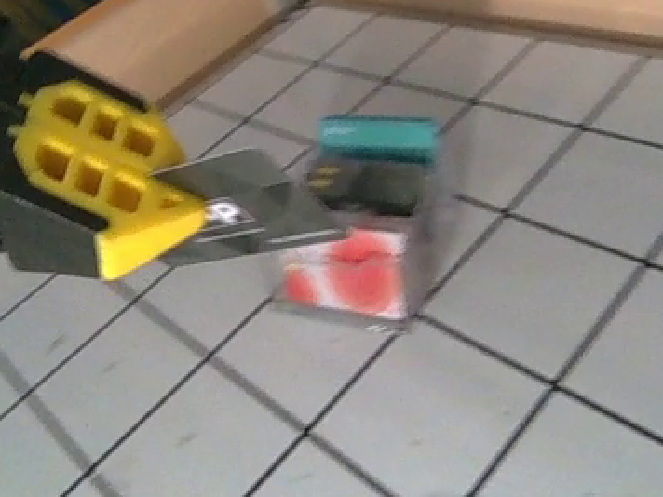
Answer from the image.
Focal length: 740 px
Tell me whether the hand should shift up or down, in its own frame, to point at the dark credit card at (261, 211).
down
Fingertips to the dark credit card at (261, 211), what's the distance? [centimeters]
15.1 cm
